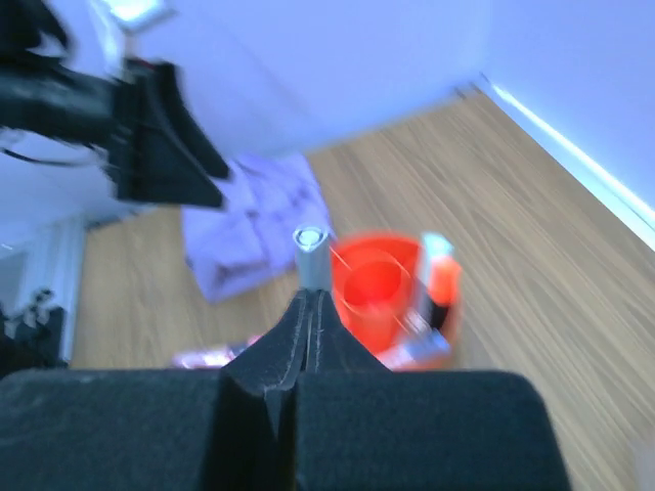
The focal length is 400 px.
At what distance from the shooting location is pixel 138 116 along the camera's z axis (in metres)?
0.293

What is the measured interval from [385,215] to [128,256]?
0.389 metres

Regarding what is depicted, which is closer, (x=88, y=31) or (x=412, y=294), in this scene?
(x=412, y=294)

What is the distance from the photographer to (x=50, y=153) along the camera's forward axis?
603 mm

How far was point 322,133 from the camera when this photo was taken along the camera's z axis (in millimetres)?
712

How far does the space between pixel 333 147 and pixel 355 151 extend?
0.136ft

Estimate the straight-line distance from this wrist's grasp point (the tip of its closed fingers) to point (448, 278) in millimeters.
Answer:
231

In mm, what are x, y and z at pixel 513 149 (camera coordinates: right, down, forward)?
(269, -144, 586)

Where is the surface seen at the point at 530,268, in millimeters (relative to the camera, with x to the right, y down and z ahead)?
(234, 24, 467)

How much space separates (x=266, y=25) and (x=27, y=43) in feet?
1.127

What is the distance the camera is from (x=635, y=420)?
357mm

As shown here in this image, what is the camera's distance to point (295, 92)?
0.641m

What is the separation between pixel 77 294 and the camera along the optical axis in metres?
0.579

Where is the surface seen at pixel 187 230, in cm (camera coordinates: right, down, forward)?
(-20.6, -2.5, 58.1)

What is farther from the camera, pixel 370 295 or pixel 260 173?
pixel 260 173

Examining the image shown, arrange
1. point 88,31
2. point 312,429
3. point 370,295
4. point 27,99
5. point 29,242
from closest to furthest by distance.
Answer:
point 312,429
point 27,99
point 370,295
point 88,31
point 29,242

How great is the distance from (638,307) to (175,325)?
0.532 m

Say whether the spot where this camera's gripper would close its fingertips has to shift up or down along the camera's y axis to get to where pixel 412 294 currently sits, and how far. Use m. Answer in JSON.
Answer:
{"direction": "down", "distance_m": 0.023}

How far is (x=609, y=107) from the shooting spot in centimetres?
49.5

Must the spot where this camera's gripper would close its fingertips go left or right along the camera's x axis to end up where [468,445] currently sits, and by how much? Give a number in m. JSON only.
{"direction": "right", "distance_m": 0.017}

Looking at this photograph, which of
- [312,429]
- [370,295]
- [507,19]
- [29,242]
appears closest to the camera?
[312,429]

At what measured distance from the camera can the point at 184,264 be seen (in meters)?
0.573

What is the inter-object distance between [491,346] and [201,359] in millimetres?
308

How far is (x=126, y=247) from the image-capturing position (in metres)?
0.618

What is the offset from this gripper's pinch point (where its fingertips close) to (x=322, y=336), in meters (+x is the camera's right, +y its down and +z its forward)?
(0.004, 0.002, -0.049)

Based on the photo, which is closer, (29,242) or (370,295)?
(370,295)

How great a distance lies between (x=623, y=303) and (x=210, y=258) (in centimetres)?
47.2
